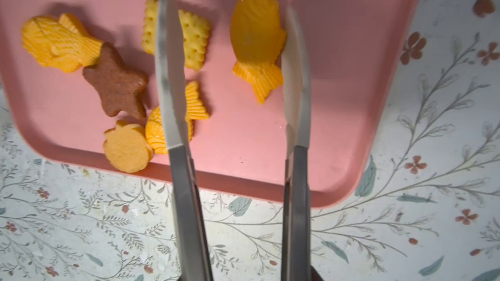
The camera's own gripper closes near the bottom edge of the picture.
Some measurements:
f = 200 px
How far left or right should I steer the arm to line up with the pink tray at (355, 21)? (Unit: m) 0.065 right
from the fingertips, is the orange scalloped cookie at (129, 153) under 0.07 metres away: No.
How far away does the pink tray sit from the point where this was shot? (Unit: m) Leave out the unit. 0.129
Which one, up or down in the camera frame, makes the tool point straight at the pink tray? up
